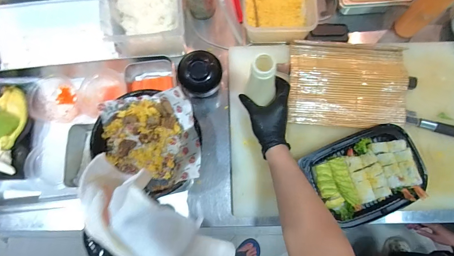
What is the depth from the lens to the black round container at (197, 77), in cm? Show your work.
Edges: (199, 50), (199, 98)
Actual size parallel to the image plane ≈ 10.9 cm
Apparent size = 98 - 50 = 48 px
Focal length ≈ 250 px
Depth = focal length · actual size / apparent size = 250 · 10.9 / 48 = 56.8 cm
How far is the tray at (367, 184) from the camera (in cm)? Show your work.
Edges: (319, 195), (418, 152)
Actual size parallel to the image plane ≈ 23.5 cm
Apparent size = √((418 - 319)² + (195 - 152)²) = 108 px
Depth = focal length · actual size / apparent size = 250 · 23.5 / 108 = 54.4 cm
